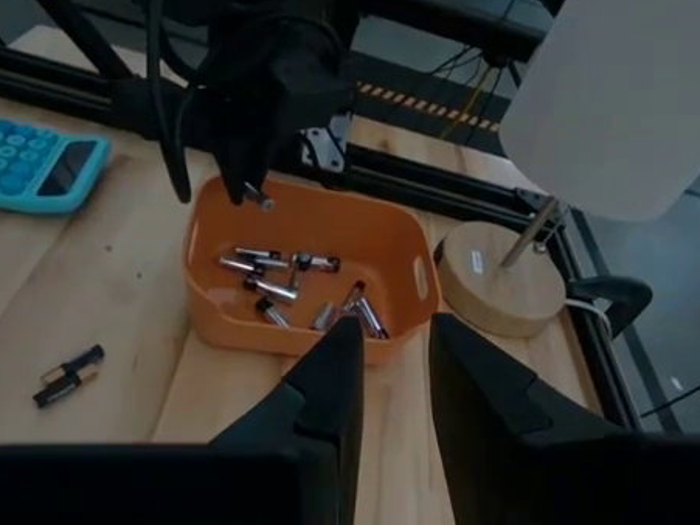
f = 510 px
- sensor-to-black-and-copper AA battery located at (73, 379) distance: 35.2 centimetres
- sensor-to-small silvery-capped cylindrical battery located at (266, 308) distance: 43.6 centimetres
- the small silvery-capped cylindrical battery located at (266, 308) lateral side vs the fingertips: left
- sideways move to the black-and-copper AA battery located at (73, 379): left by 19.4 centimetres
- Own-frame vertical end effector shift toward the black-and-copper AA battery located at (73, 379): down
